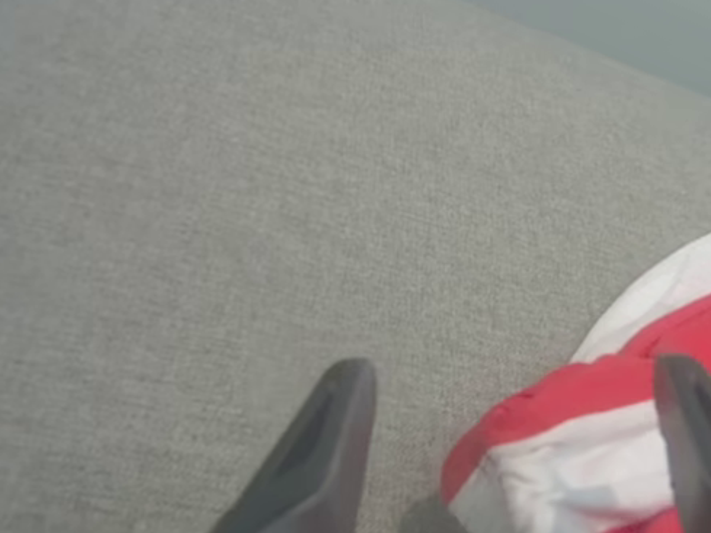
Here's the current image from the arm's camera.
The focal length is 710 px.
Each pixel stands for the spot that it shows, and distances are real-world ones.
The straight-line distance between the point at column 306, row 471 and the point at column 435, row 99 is 0.207 meters.
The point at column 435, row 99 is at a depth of 0.269 meters.
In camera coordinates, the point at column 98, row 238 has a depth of 0.184 meters.
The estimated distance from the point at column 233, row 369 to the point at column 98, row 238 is 0.046 meters.
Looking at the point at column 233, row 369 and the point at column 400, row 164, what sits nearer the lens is the point at column 233, row 369.
